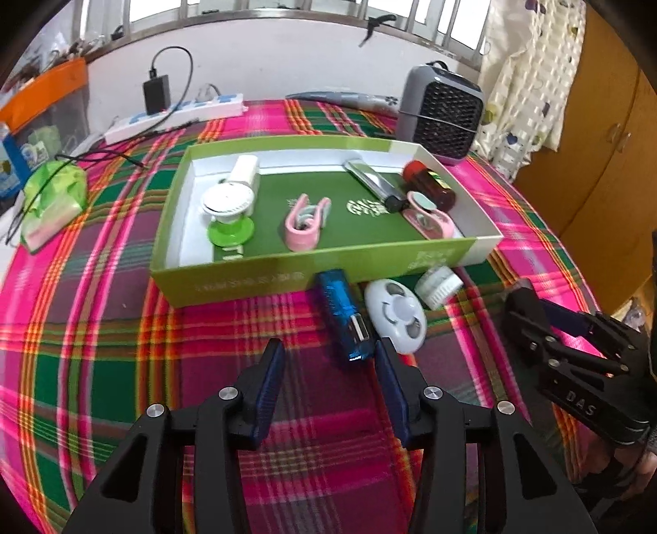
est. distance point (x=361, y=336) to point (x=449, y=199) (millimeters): 161
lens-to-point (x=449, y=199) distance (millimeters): 201
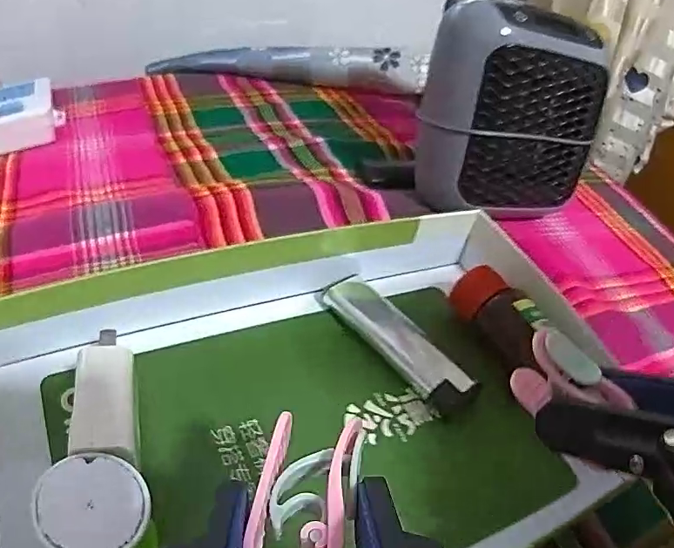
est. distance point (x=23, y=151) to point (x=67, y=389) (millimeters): 218
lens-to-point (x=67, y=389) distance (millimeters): 181
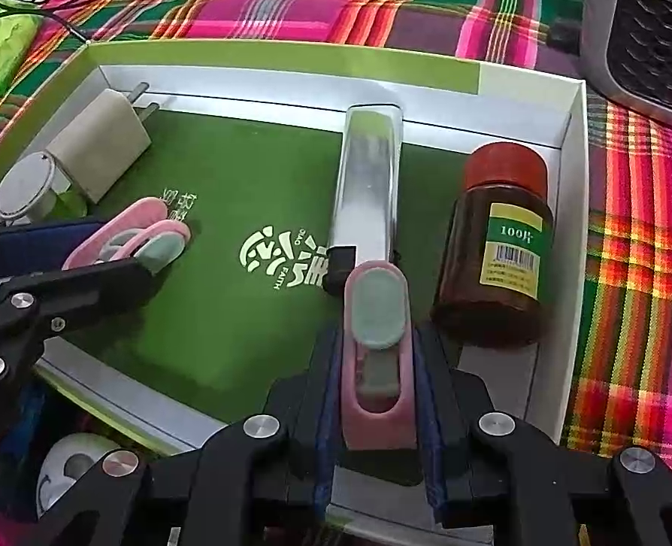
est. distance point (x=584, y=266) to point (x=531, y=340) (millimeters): 26
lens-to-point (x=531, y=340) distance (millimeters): 115
